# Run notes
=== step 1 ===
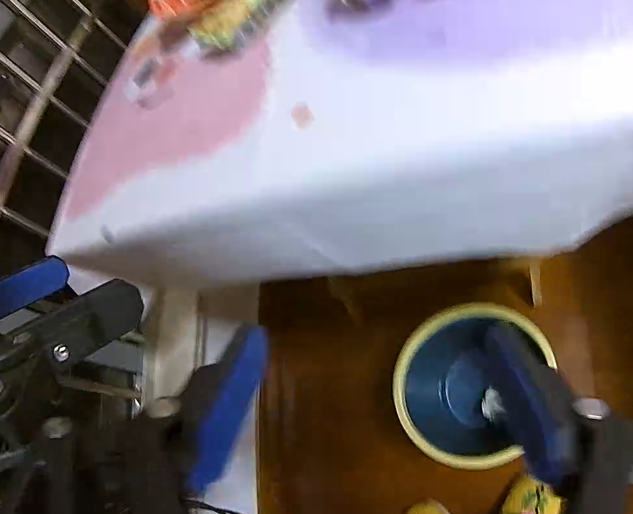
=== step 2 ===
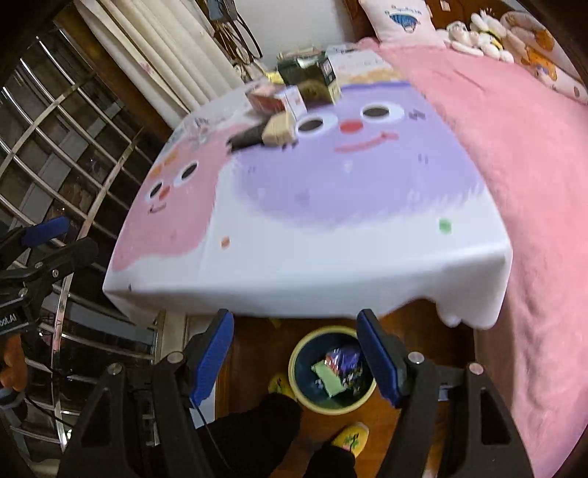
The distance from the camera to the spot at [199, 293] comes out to 0.24 meters.
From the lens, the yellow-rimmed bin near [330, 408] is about 0.48 meters away.
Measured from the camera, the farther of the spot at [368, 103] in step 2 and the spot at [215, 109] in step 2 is the spot at [215, 109] in step 2.
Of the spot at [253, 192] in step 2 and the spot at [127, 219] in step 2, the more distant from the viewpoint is the spot at [127, 219] in step 2.
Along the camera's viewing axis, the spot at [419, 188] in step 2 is 0.19 meters out.
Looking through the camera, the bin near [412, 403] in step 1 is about 0.58 meters away.
